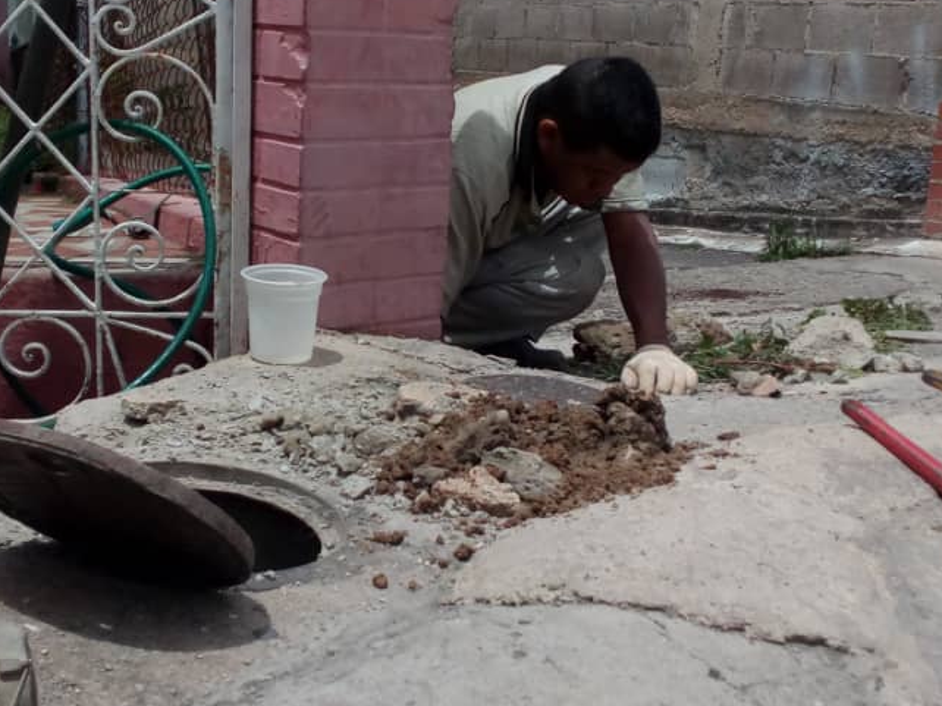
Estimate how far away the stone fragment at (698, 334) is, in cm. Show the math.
Opposite edges: (670, 337), (734, 335)
True size ≈ 20.1 cm
Apparent size = √((734 - 670)² + (337 - 335)²) = 64 px
Focal length ≈ 1200 px
Distance = focal length · true size / apparent size = 1200 · 20.1 / 64 = 376.9 cm
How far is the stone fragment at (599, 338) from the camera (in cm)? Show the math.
Opposite edges: (572, 338), (634, 338)
True size ≈ 19.0 cm
Apparent size = 634 - 572 = 62 px
Distance = focal length · true size / apparent size = 1200 · 19.0 / 62 = 367.7 cm
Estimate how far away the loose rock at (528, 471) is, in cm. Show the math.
Opposite edges: (497, 447), (558, 498)
True size ≈ 14.8 cm
Apparent size = √((558 - 497)² + (498 - 447)²) = 80 px
Distance = focal length · true size / apparent size = 1200 · 14.8 / 80 = 222.0 cm
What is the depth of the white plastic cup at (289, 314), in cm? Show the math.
Opposite edges: (283, 263), (283, 365)
True size ≈ 22.9 cm
Apparent size = 365 - 263 = 102 px
Distance = focal length · true size / apparent size = 1200 · 22.9 / 102 = 269.4 cm
